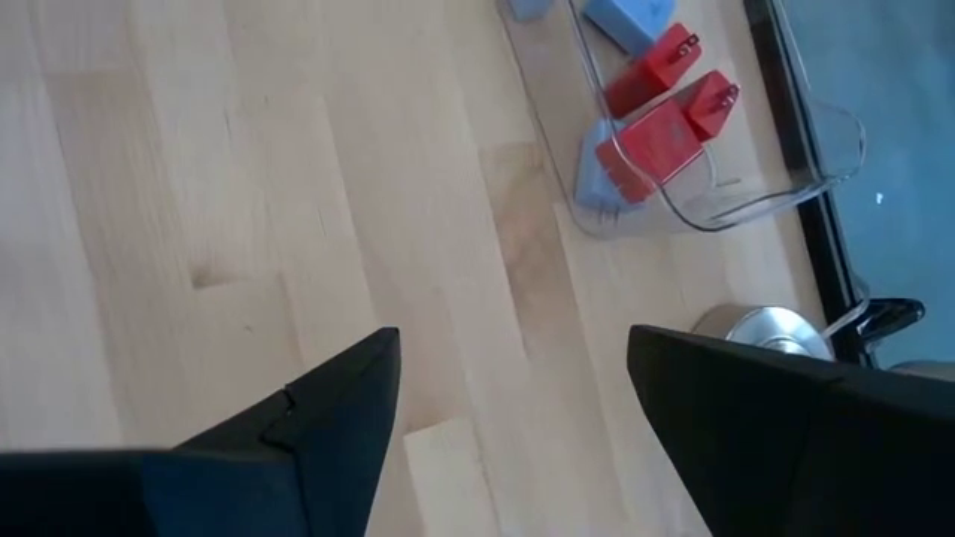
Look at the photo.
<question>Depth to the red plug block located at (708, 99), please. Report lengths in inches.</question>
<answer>13.0 inches</answer>
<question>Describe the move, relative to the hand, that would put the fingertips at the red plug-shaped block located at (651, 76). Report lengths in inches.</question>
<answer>Right 4.3 inches, then up 2.4 inches, then forward 10.0 inches</answer>
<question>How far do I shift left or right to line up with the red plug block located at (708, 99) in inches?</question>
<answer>Right 5.9 inches</answer>
